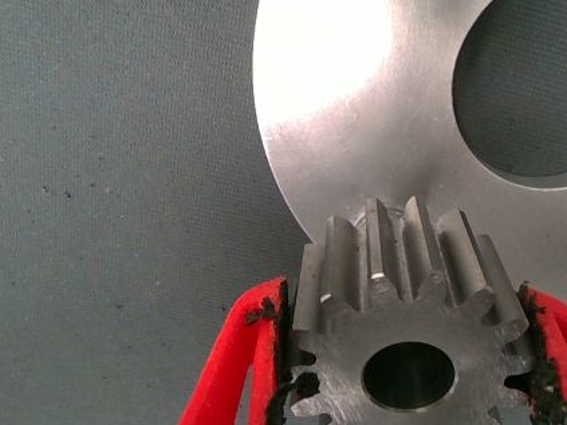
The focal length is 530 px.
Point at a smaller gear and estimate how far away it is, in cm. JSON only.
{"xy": [406, 368], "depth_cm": 8.9}
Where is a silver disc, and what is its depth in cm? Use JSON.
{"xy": [343, 118], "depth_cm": 11.7}
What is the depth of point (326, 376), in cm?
8.3
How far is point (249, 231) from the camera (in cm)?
13.4
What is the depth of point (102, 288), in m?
0.139
